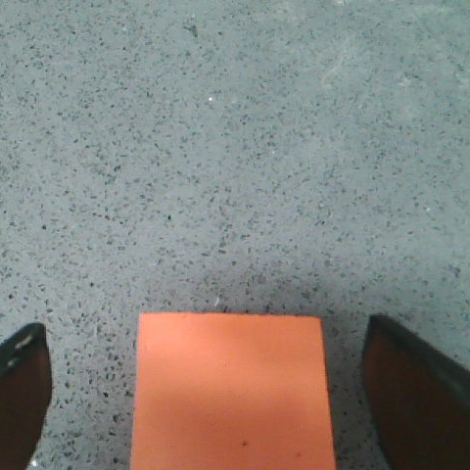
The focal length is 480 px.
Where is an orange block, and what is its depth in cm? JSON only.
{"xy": [231, 397], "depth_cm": 14.6}
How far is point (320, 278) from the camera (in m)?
0.240
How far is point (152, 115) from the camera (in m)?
0.281
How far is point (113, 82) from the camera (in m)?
0.290
